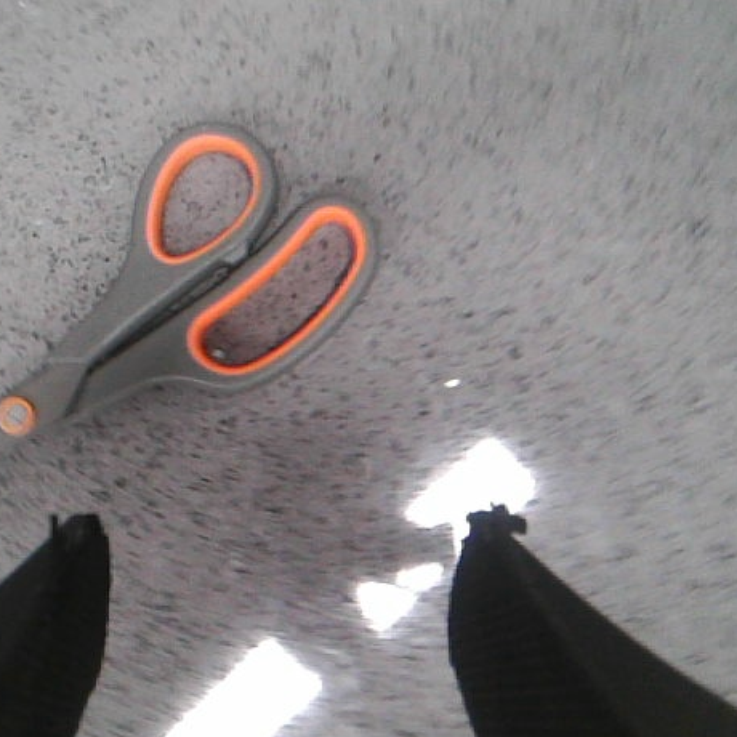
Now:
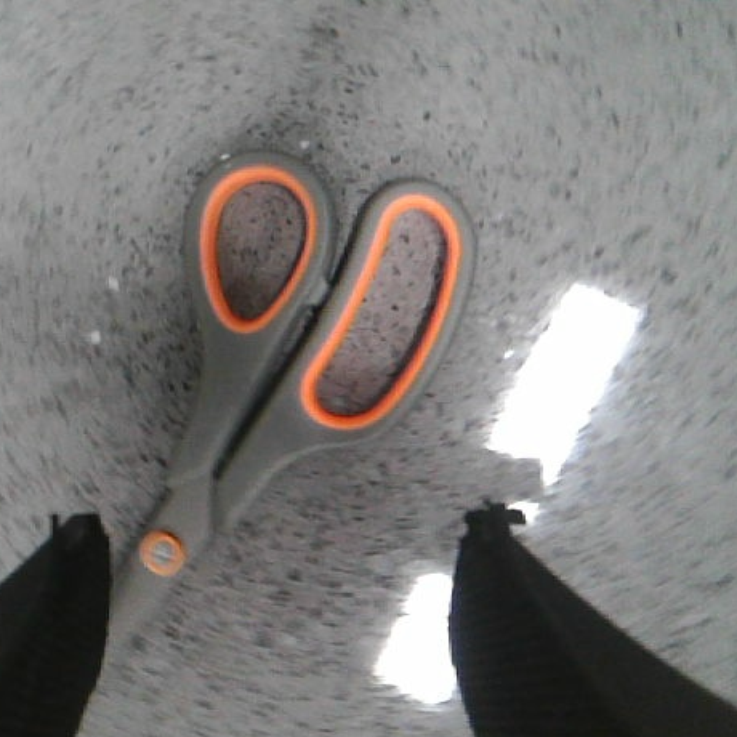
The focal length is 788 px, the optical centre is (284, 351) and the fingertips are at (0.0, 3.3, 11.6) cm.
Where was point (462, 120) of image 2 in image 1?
[402, 171]
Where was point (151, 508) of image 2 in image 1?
[22, 379]
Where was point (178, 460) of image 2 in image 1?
[64, 345]
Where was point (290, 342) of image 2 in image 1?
[198, 289]
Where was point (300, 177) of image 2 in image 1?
[259, 161]
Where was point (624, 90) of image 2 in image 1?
[533, 196]
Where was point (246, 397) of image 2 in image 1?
[142, 316]
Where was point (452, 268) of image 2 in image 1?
[349, 279]
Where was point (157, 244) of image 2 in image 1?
[123, 170]
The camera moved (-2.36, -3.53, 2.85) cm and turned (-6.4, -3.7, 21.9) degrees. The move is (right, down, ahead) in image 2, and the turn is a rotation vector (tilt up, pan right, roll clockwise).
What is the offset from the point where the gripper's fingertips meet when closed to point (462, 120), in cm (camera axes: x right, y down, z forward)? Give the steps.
Match in image 1: (402, 171)
Lens distortion: small
Without the rotation = (402, 171) rotated by (6.4, 3.7, -21.9) degrees = (362, 33)
Disparity in x = 362 - 462 = -100 px
Pixels from centre = 362 - 284 = 78 px
Depth = (focal length · move right - pixels from centre · move ahead) / disparity = (788 · (-2.36) - 78 · 2.85) / (-100) = (-1859.68 - 222.3) / (-100) = -2081.98 / (-100) = 20.8 cm
Right of the camera = (x - centre x) · depth / focal length = (462 - 284) · 20.8 / 788 = 4.7 cm
Down from the camera = (y - centre y) · depth / focal length = (120 - 351) · 20.8 / 788 = -6.1 cm
Offset = (right, down, depth) - fingertips = (4.7, -6.1, 20.8) - (0.0, 3.3, 11.6) = (4.7, -9.4, 9.2) cm
Would closing now pinch that exact spot? no
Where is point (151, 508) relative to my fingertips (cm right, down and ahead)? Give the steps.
Match in image 1: (22, 379)
Lens distortion: small
Without the rotation = (22, 379) rotated by (6.4, 3.7, -21.9) degrees = (89, 377)
Disparity in y = 377 - 508 = -131 px
Pixels from centre = 377 - 351 = 26 px
Depth = (focal length · move down - pixels from centre · move ahead) / disparity = (788 · (-3.53) - 26 · 2.85) / (-131) = (-2781.64 - 74.1) / (-131) = -2855.74 / (-131) = 21.8 cm
Right of the camera = (x - centre x) · depth / focal length = (151 - 284) · 21.8 / 788 = -3.7 cm
Down from the camera = (y - centre y) · depth / focal length = (508 - 351) · 21.8 / 788 = 4.3 cm
Offset = (right, down, depth) - fingertips = (-3.7, 4.3, 21.8) - (0.0, 3.3, 11.6) = (-3.7, 1.0, 10.2) cm
Would closing now pinch that exact spot? no
